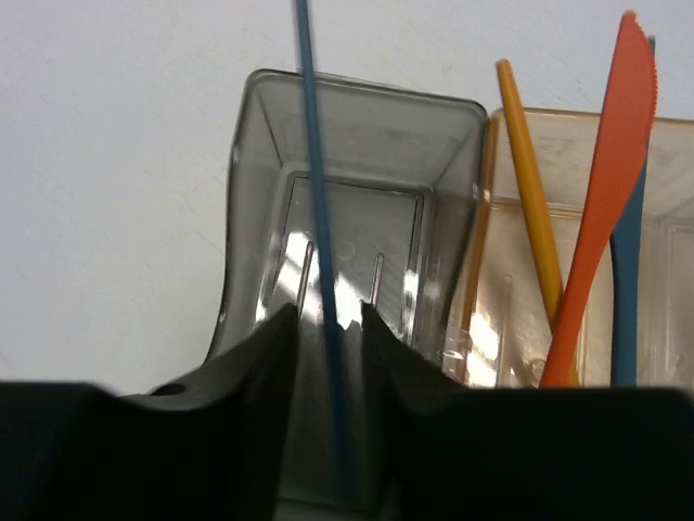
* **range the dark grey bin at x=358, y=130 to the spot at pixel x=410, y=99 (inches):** 1
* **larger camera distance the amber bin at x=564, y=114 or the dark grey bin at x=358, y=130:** dark grey bin
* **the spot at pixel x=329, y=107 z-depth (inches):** 6
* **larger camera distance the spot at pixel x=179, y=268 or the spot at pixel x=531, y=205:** spot at pixel x=179, y=268
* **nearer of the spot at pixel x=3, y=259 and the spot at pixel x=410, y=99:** spot at pixel x=410, y=99
